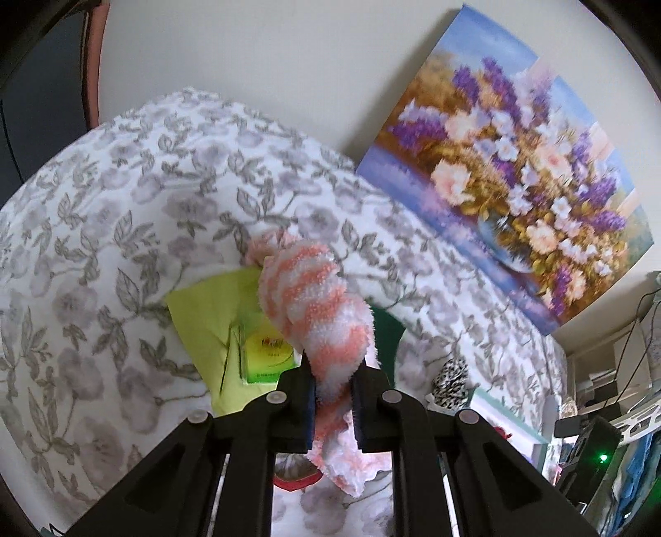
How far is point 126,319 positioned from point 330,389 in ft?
0.735

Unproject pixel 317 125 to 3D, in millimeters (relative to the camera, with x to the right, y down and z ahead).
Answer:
(-25, -319, 441)

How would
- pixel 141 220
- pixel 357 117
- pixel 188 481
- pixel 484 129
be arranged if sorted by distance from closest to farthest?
pixel 188 481 → pixel 141 220 → pixel 484 129 → pixel 357 117

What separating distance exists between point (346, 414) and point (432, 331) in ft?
0.874

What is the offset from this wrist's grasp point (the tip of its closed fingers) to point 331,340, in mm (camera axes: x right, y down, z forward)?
(1, -12, -30)

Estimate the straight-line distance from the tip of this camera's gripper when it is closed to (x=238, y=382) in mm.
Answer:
119

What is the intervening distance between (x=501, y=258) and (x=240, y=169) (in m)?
0.485

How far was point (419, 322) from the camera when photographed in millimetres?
322

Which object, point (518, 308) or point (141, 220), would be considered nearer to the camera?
point (141, 220)

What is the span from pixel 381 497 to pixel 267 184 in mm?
427

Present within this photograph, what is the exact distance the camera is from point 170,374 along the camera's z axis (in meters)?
0.190

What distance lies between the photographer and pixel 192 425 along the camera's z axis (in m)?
0.061

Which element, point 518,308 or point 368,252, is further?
point 518,308

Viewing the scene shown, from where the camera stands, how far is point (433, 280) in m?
0.371

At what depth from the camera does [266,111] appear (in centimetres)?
44.4

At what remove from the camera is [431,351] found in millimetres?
308

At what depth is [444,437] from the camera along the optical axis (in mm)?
63

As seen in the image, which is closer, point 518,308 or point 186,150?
point 186,150

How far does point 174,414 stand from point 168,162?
0.341 meters

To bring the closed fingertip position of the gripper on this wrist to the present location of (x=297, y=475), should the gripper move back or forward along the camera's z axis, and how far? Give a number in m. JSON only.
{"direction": "forward", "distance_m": 0.056}

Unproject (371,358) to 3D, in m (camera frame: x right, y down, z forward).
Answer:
(0.021, 0.038, 0.124)

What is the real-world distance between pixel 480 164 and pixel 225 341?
0.438 metres

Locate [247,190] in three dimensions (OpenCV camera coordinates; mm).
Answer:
(-114, -130, 323)

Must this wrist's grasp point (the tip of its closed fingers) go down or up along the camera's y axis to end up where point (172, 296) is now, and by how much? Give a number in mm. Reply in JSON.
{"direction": "up", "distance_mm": 22}

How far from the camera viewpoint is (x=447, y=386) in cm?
26.5

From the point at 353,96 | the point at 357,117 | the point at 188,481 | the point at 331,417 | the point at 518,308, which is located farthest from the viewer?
the point at 518,308

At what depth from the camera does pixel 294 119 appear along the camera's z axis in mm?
445
